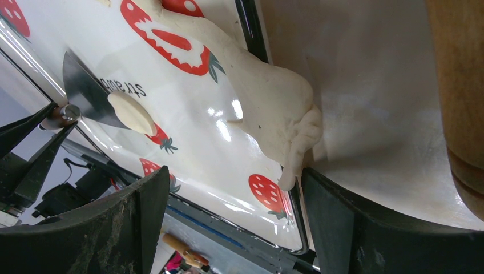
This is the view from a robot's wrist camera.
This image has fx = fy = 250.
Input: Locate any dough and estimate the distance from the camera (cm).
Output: (274,97), 8 centimetres
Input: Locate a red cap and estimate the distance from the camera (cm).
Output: I can't see the red cap here.
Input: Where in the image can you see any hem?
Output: The camera can't see the hem from here.
